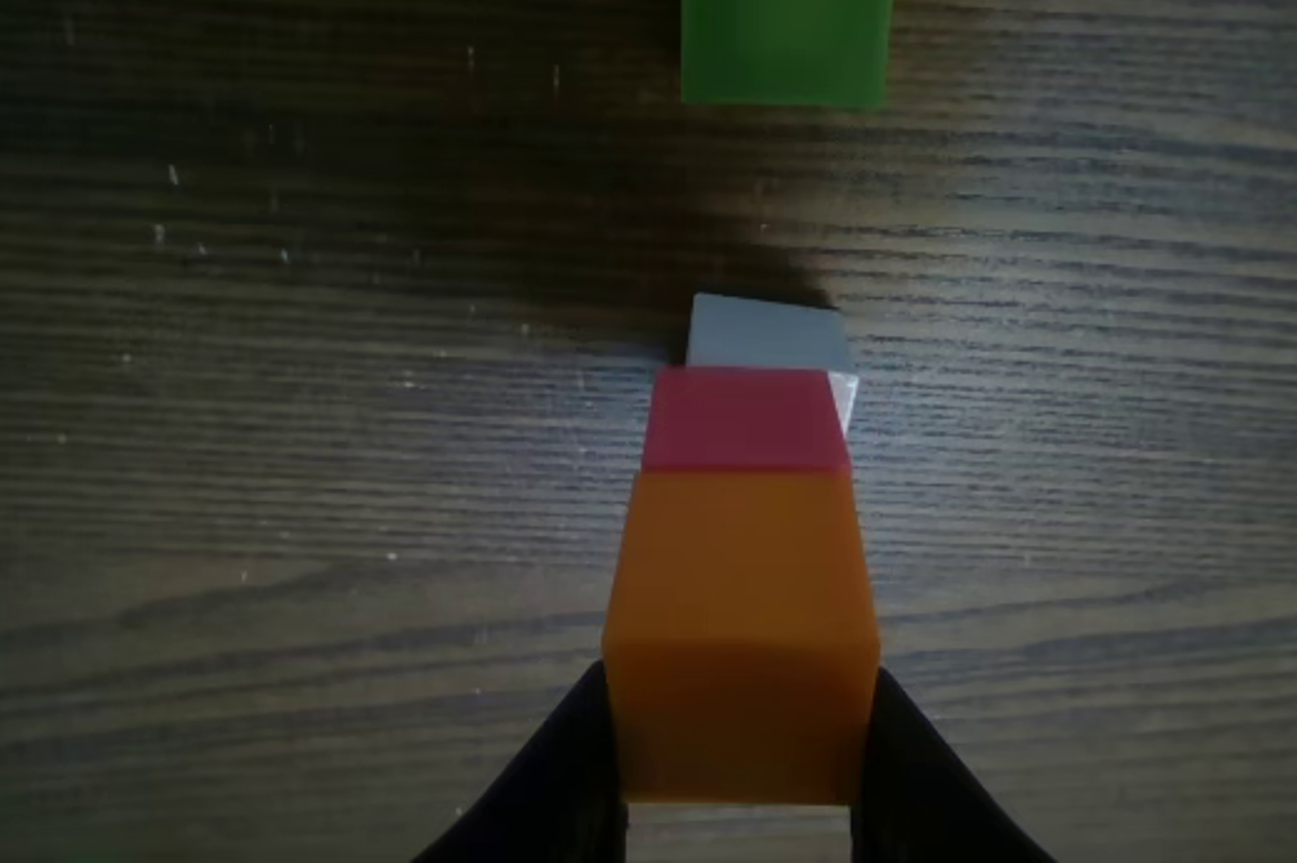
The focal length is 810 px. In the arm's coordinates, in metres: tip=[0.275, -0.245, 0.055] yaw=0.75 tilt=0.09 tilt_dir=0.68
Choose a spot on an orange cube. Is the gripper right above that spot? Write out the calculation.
Orange cube: at (742, 627)
Spot straight below the gripper: (730, 715)
Gap right in the image ≈ 0.001 m
Gap up in the image ≈ 0.021 m
Image right, in the arm's axes = (cos(yaw), sin(yaw)) = (cos(0.75), sin(0.75)) = (0.732, 0.682)
Image up, in the arm's axes = (-sin(yaw), cos(yaw)) = (-0.682, 0.732)
Move = gap right × image right + gap up × image up = 0.001 × (0.732, 0.682) + 0.021 × (-0.682, 0.732) = (-0.014, 0.016) m
New position = tip + move = (0.275, -0.245) + (-0.014, 0.016) = (0.261, -0.229) m
Length of the move = √((-0.014)² + 0.016²) = 0.021 m
Lined up (within 0.02 m)? 0.021 ≥ 0.02, so no
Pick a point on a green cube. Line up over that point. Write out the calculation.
Green cube: at (786, 23)
Spot straight below the gripper: (730, 715)
Gap right in the image ≈ 0.009 m
Gap up in the image ≈ 0.073 m
Image right, in the arm's axes = (cos(yaw), sin(yaw)) = (cos(0.75), sin(0.75)) = (0.732, 0.682)
Image up, in the arm's axes = (-sin(yaw), cos(yaw)) = (-0.682, 0.732)
Move = gap right × image right + gap up × image up = 0.009 × (0.732, 0.682) + 0.073 × (-0.682, 0.732) = (-0.043, 0.060) m
New position = tip + move = (0.275, -0.245) + (-0.043, 0.060) = (0.232, -0.185) m
Length of the move = √((-0.043)² + 0.060²) = 0.074 m
Lined up to begin with (within 0.02 m)? 0.074 ≥ 0.02, so no
